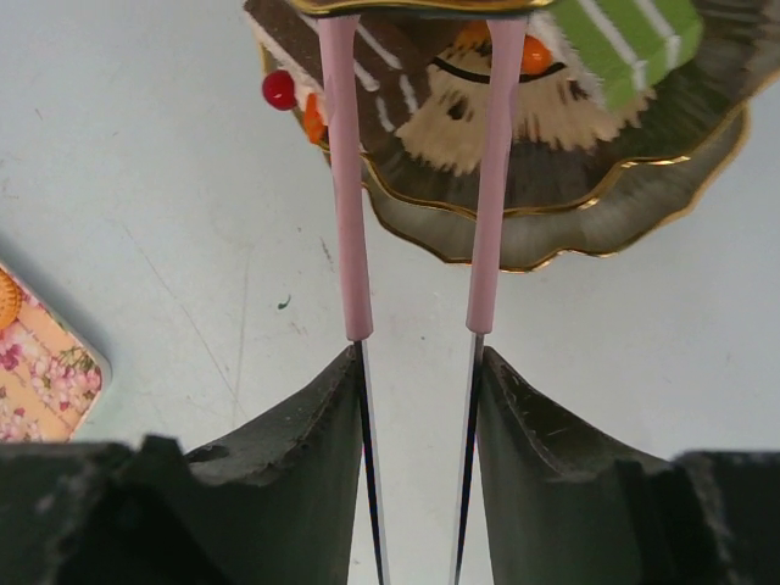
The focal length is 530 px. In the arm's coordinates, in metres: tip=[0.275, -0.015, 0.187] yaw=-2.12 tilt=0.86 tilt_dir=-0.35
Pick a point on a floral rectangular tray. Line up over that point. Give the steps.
Floral rectangular tray: pixel (1, 384)
Spot straight below the gripper: (488, 307)
Gap right in the picture ≈ -0.378 m
Gap up in the picture ≈ -0.061 m
Picture right, in the arm's axes = (cos(yaw), sin(yaw)) = (cos(-2.12), sin(-2.12)) = (-0.522, -0.853)
Picture up, in the arm's axes = (-sin(yaw), cos(yaw)) = (0.853, -0.522)
Move = gap right × picture right + gap up × picture up = -0.378 × (-0.522, -0.853) + (-0.061) × (0.853, -0.522) = (0.145, 0.354) m
New position = tip + move = (0.275, -0.015) + (0.145, 0.354) = (0.420, 0.339) m
Length of the move = √(0.145² + 0.354²) = 0.383 m
Lined up before moving (within 0.02 m)? 0.383 ≥ 0.02, so no
